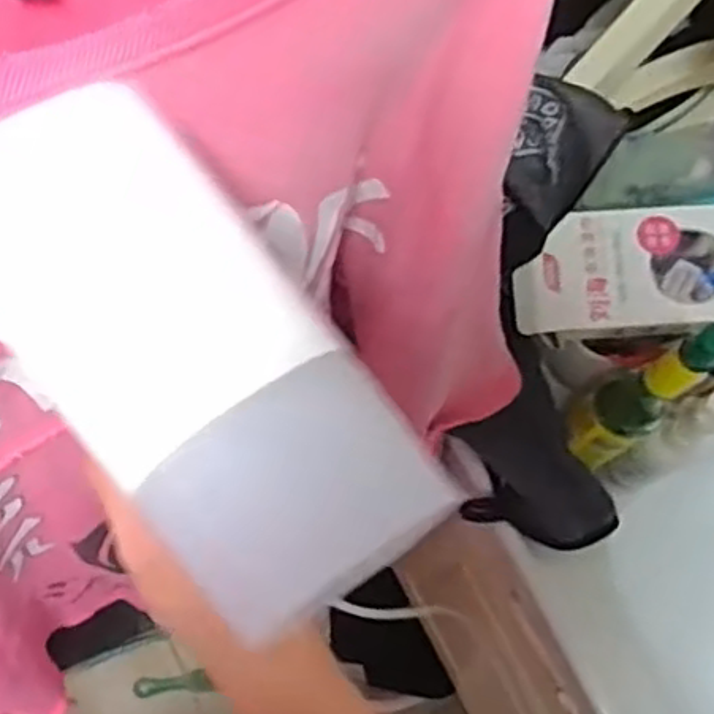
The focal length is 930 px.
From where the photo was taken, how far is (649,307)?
0.693 m

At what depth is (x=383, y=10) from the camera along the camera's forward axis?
1.108 ft

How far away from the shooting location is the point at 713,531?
91.8 cm

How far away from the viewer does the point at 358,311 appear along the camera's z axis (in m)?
0.571

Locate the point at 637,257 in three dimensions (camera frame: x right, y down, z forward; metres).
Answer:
(0.190, -0.066, 0.700)

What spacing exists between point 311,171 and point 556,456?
1.358 feet

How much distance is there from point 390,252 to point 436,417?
167 millimetres

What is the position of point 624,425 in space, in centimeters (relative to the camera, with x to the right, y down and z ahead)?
(18.0, 5.0, 67.9)

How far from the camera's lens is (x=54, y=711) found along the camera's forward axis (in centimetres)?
83.2

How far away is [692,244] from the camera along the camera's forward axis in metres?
0.707

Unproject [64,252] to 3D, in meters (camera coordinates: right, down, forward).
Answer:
(-0.093, -0.033, 0.289)

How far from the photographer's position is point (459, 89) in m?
0.403

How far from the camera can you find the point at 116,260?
289mm

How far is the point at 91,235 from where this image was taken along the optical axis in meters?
0.291

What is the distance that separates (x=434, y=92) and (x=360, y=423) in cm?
20.4

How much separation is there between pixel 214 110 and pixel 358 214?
7.82 inches

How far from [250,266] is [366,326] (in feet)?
0.918
